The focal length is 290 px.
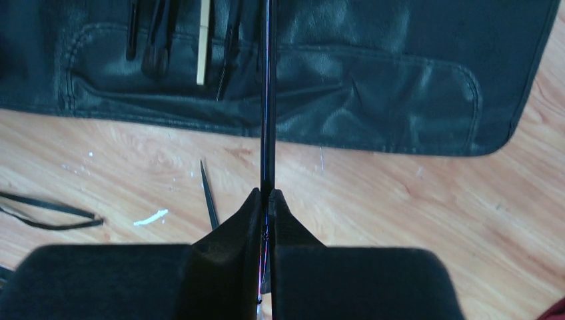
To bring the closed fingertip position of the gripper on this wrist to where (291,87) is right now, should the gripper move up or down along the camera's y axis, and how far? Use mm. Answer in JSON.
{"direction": "up", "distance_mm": 76}

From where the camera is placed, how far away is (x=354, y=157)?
0.249 m

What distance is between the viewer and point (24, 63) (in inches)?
8.35

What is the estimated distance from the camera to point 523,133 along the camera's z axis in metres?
0.252

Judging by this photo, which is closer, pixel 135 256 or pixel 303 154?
pixel 135 256

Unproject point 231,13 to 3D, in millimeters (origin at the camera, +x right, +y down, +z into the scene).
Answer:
(-36, -107, 210)

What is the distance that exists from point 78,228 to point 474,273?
1.257 ft

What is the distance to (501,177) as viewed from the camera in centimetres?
26.2

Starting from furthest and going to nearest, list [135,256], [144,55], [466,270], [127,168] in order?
[466,270] > [127,168] > [144,55] > [135,256]

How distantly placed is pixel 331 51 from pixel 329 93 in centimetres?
3.2

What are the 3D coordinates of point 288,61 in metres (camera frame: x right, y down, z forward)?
(0.007, -0.075, 0.221)

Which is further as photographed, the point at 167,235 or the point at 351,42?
the point at 167,235

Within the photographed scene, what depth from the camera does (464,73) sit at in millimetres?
232

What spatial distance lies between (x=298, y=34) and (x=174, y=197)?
0.558 feet

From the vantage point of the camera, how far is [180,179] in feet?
0.810

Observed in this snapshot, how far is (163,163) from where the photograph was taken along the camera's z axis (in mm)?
242

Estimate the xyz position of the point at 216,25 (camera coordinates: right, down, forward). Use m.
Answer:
(-0.047, -0.099, 0.212)

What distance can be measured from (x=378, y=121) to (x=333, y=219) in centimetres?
9.6

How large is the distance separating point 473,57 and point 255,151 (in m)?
0.193

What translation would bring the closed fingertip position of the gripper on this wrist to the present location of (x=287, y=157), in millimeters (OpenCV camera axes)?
(13, -20, 97)

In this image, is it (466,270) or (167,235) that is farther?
(466,270)

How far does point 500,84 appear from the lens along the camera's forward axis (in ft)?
0.774

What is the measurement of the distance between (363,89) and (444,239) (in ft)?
0.556

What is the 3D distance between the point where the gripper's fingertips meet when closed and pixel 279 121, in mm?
98

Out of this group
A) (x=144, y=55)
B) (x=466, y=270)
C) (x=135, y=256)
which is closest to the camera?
(x=135, y=256)

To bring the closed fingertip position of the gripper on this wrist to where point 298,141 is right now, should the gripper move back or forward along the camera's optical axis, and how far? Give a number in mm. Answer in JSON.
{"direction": "forward", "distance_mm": 91}

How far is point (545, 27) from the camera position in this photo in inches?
8.90
